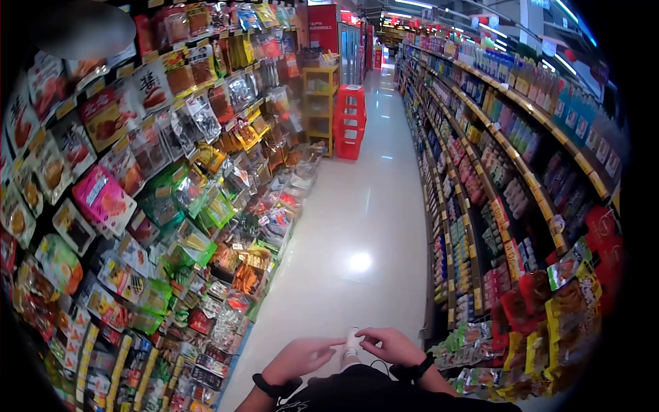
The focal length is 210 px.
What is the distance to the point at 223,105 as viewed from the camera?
113.0 cm

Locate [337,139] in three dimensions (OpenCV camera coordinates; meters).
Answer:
(0.312, -0.853, 2.782)

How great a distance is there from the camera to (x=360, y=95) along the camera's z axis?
238.7 centimetres

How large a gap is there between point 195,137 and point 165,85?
1.281 feet

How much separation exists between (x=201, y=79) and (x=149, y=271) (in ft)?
3.585

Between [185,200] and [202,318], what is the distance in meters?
0.926

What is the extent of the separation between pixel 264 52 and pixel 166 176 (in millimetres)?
1342

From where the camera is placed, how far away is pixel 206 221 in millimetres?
1306

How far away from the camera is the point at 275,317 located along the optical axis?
1895mm

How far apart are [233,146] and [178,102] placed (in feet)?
2.232

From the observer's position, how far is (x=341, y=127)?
273.0 cm

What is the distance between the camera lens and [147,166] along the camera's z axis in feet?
2.645

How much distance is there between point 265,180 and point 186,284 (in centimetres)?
127.7

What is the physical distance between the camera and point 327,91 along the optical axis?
7.826 feet

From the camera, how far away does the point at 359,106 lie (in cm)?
246.1

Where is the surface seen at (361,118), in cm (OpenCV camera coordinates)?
(59.1, -106.2, 251.0)

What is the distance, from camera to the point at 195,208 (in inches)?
40.37

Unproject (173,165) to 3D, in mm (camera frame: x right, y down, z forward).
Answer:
(-799, -205, 986)

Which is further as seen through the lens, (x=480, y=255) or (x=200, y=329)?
(x=200, y=329)
